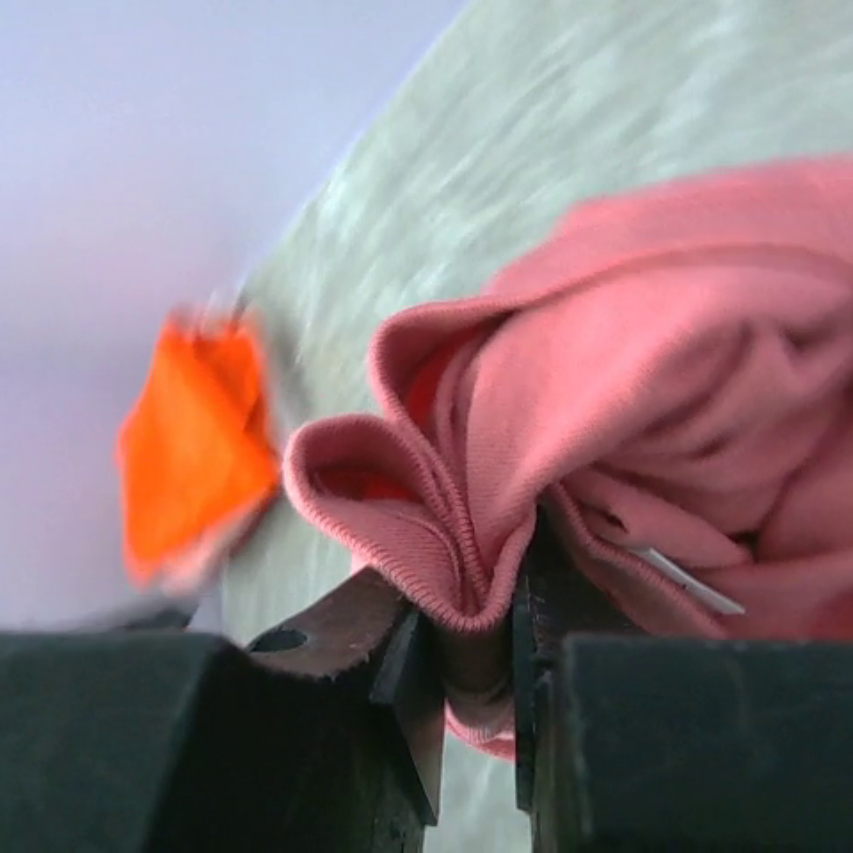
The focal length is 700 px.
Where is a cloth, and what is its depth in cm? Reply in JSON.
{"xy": [199, 466], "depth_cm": 73.7}
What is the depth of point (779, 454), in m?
0.150
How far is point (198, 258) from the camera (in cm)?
81.3
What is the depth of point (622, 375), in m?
0.116
